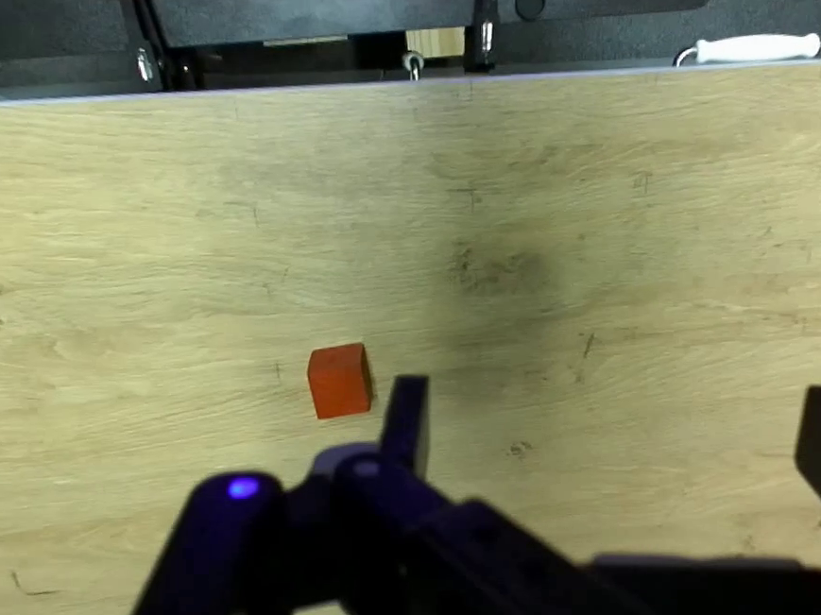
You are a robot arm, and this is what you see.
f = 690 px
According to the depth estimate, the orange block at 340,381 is 20.0 inches from the camera.
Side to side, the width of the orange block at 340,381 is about 1.8 inches.
